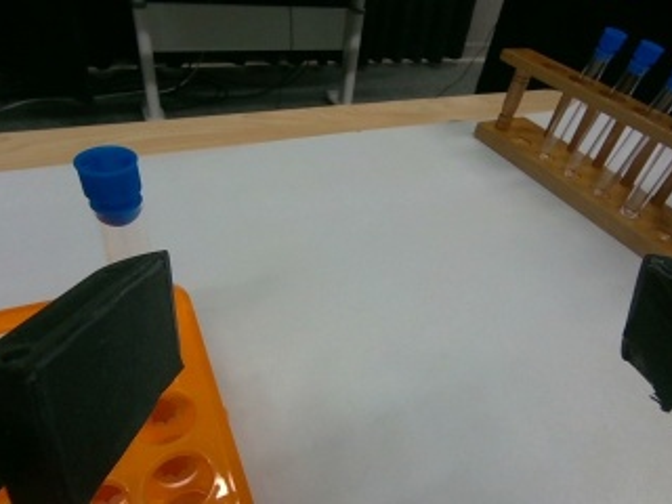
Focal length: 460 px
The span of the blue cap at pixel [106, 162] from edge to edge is 1.5 cm.
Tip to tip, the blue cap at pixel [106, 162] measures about 2.3 cm.
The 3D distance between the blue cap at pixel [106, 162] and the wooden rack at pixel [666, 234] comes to 37.7 cm.
